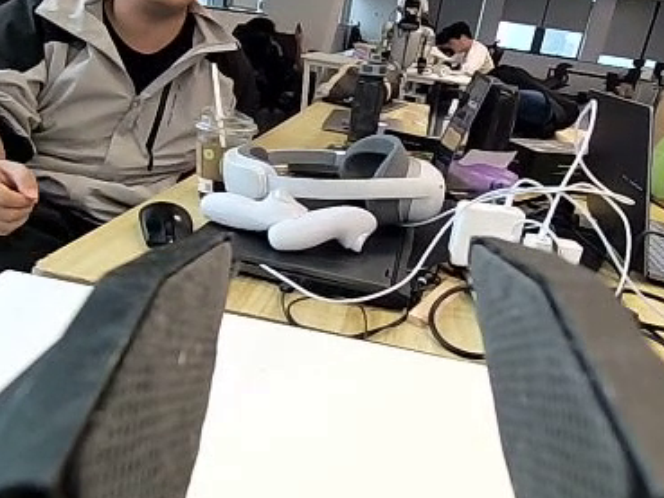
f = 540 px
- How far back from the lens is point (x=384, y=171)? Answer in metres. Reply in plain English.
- Point (x=384, y=171) appears at a camera distance of 0.743 metres.
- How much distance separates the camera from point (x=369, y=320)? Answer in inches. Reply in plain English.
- The distance between the lens and point (x=369, y=320) is 23.3 inches.
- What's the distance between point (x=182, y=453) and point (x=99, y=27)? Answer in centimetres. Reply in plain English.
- As the crow flies, point (x=182, y=453) to point (x=99, y=27) is 100.9 centimetres.
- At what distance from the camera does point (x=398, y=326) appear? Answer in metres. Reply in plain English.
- From the viewpoint of this photo, point (x=398, y=326) is 0.586 metres away.
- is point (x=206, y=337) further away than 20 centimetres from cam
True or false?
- false
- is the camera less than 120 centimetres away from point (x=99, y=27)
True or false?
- true
